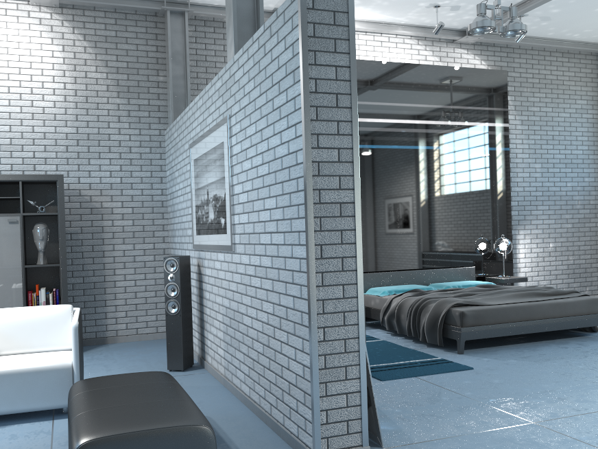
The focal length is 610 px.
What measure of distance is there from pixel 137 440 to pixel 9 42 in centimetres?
558

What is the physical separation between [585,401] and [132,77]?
19.0ft

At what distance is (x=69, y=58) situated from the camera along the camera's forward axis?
6983 mm

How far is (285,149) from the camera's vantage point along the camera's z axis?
3.43 meters

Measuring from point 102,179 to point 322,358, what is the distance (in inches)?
188

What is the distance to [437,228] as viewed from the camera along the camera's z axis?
28.0ft

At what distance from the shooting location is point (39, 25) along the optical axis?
22.6 feet

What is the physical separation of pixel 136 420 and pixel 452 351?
387 centimetres

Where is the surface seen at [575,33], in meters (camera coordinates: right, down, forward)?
(4.04, -2.79, 9.05)

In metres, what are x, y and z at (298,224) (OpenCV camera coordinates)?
(0.00, 0.00, 3.27)

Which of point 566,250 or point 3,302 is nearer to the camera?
point 3,302

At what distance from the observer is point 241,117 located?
13.9 feet

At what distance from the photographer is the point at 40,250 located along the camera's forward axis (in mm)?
6362

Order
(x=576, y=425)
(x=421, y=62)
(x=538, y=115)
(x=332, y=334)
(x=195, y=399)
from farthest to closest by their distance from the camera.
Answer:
(x=538, y=115), (x=421, y=62), (x=195, y=399), (x=576, y=425), (x=332, y=334)

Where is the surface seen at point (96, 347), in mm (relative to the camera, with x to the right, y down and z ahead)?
(-2297, 1396, 6817)

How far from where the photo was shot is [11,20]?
267 inches

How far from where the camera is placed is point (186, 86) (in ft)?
23.7

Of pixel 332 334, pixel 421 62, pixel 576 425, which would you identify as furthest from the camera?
pixel 421 62

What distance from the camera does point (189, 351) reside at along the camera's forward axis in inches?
220

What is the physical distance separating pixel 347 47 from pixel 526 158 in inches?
270

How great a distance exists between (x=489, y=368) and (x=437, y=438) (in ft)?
6.29

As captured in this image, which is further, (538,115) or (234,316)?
(538,115)

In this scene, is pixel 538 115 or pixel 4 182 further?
pixel 538 115
